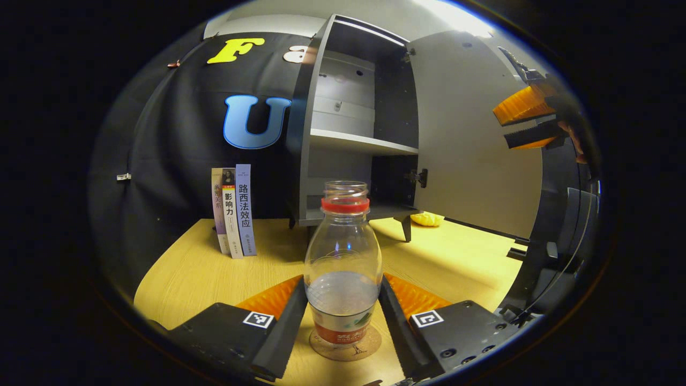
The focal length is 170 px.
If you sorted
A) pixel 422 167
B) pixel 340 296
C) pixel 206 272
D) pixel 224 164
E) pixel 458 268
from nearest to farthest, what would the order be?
pixel 340 296 → pixel 206 272 → pixel 458 268 → pixel 422 167 → pixel 224 164

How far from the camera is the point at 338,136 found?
34.9cm

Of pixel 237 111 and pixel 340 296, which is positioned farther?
pixel 237 111

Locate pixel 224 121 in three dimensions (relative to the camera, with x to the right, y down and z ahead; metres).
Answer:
(-0.513, -0.364, 0.561)

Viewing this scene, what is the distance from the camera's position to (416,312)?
0.238ft

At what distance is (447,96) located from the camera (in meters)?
0.353

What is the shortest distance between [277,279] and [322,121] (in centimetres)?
61.9

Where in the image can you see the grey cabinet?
(353,134)

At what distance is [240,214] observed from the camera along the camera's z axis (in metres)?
0.355

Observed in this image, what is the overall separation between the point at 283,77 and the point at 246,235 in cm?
83.1

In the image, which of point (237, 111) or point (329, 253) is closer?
point (329, 253)

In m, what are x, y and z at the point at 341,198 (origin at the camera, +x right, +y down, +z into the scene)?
(0.000, 0.003, 0.111)

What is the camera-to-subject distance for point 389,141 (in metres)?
0.624

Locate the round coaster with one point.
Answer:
(345,350)

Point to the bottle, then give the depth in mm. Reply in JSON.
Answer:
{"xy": [343, 267], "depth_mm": 104}

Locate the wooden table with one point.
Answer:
[187,273]

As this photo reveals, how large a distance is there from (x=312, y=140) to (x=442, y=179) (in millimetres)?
363

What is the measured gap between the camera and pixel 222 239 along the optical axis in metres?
0.357

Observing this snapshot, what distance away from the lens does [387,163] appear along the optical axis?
0.637 metres

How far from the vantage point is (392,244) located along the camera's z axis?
0.528m

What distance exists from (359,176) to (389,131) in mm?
248
